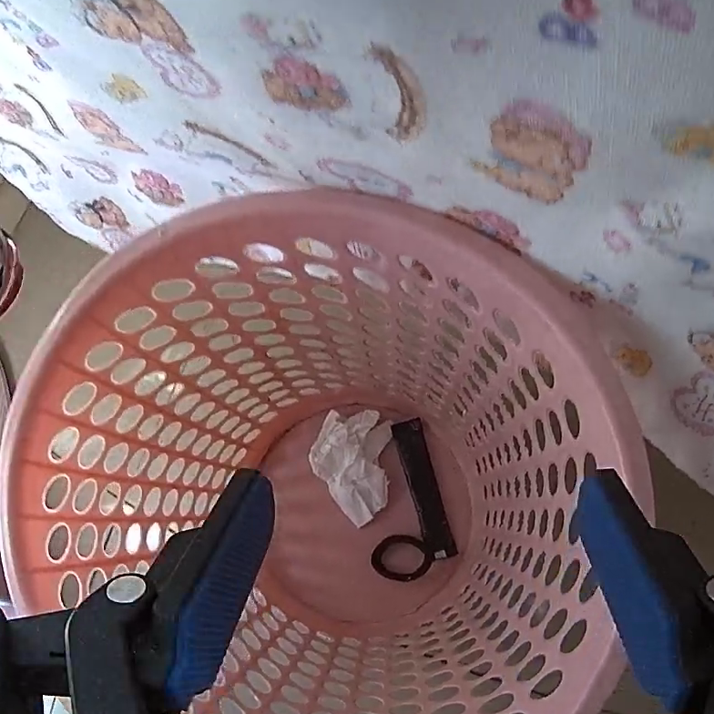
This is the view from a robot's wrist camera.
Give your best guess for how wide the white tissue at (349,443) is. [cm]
5.0 centimetres
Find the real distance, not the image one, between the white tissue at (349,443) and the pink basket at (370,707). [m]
0.182 metres
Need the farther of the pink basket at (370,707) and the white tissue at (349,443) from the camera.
the white tissue
